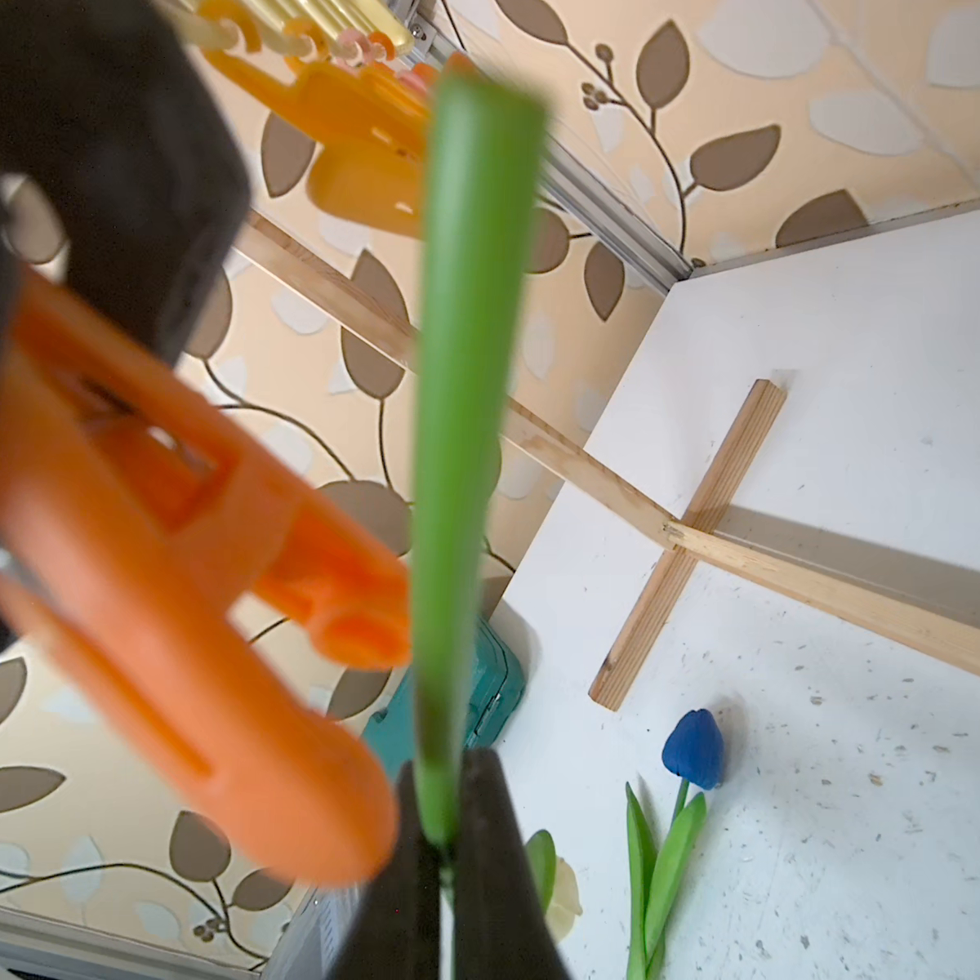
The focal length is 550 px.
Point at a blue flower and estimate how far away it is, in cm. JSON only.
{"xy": [696, 746], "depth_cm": 32.8}
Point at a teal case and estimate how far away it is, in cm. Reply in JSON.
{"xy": [494, 675], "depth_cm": 53.1}
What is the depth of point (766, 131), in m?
0.426
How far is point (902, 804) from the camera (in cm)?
25.8
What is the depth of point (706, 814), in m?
0.316
